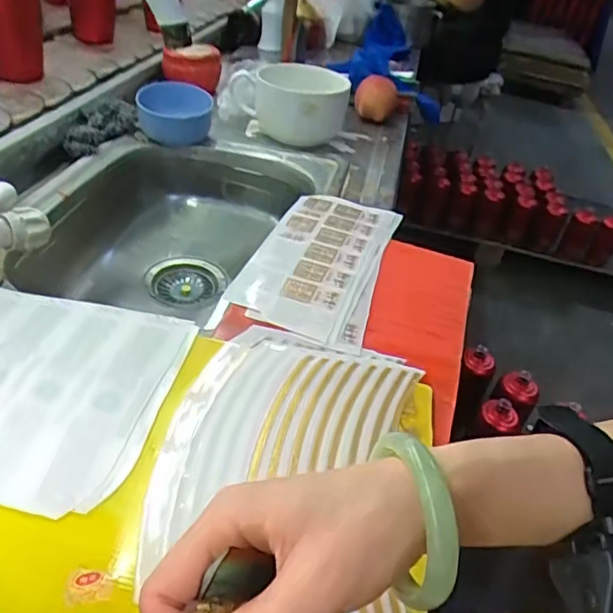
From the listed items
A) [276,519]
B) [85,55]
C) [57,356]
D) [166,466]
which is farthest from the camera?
[85,55]

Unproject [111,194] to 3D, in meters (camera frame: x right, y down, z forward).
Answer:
(-0.271, -0.156, 0.777)

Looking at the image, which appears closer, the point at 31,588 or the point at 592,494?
the point at 592,494

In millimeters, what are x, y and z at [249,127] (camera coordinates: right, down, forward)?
(-94, -295, 920)

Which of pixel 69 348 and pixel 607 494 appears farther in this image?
pixel 69 348

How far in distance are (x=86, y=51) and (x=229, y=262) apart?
21.43 inches

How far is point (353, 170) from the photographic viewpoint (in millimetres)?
835

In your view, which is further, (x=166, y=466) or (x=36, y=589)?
(x=166, y=466)

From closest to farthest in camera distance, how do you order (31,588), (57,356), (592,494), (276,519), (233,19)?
(276,519), (592,494), (31,588), (57,356), (233,19)

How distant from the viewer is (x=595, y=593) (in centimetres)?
24.9

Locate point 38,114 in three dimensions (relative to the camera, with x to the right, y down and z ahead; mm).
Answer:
(-375, -268, 779)

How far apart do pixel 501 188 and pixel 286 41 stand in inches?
55.85

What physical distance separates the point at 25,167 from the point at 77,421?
1.460ft

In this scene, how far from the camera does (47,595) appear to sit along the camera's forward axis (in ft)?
1.008

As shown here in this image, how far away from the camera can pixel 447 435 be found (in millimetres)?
426

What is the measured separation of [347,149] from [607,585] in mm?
770

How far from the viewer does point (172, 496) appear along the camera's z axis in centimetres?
35.7

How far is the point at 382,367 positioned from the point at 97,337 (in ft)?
0.787

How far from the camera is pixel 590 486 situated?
0.279 m

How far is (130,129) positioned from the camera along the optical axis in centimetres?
83.5

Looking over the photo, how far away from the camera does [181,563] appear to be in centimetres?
22.2

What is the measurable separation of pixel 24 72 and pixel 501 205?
170.8cm

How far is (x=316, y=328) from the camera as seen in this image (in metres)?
0.515
